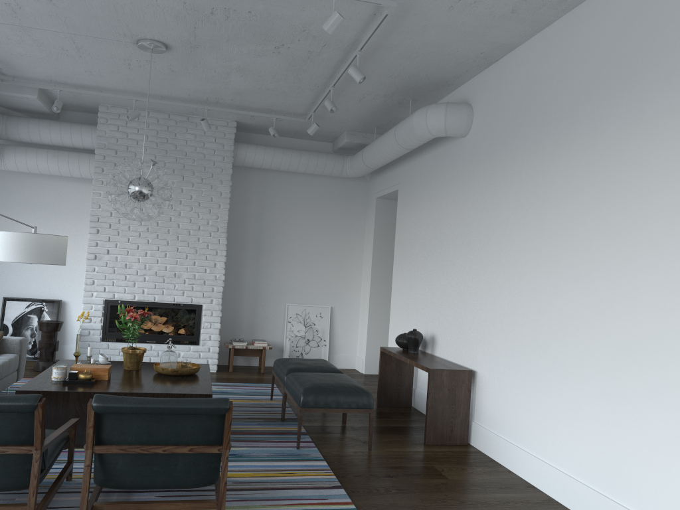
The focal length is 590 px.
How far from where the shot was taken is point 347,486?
147 inches

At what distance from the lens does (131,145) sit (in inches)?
287

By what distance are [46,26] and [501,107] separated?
3840 mm

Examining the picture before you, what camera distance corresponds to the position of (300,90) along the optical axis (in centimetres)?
615

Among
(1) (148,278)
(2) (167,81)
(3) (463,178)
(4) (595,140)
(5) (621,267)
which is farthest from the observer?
(1) (148,278)

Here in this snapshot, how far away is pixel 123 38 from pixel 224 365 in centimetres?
449

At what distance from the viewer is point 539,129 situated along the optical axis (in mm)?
4262

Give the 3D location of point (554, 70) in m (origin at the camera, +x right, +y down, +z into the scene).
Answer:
(1.50, -1.30, 4.14)

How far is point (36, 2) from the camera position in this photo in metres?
4.45

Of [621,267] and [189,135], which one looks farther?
[189,135]

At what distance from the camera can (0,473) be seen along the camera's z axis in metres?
2.69

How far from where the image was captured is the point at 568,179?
3.88 m

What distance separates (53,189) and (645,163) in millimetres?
6940

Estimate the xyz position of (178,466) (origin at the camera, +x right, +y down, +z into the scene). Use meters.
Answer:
(-0.78, 1.03, 2.86)

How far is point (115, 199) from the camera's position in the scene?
489cm

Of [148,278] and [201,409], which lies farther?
[148,278]

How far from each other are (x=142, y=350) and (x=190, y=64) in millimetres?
2688

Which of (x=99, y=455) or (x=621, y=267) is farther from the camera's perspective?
(x=621, y=267)

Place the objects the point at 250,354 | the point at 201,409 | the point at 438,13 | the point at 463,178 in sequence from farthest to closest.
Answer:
the point at 250,354
the point at 463,178
the point at 438,13
the point at 201,409

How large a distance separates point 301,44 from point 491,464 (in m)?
3.65

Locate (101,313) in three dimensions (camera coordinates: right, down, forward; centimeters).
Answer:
(-289, 71, 714)

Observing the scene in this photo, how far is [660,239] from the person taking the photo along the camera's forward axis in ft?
10.0

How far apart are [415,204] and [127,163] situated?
314cm
